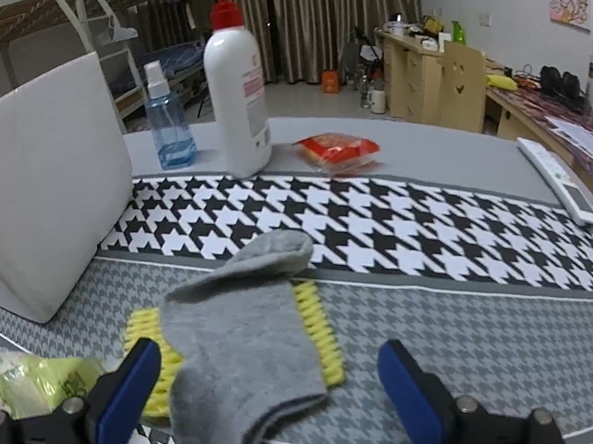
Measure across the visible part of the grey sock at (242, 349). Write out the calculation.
True size: about 6.7 cm
Edges: (183, 356), (312, 343)
Size in pixels = sqrt((312 - 183)^2 + (356 - 343)^2) = 130 px
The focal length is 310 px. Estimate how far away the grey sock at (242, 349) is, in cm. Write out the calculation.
Distance from the camera = focal length * true size / size in pixels = 310 * 6.7 / 130 = 16.0 cm
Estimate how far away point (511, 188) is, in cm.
24.6
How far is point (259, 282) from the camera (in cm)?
18.3
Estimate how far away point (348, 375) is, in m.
0.148
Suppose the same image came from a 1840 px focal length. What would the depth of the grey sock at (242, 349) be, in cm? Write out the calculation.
Distance from the camera = focal length * true size / size in pixels = 1840 * 6.7 / 130 = 94.8 cm
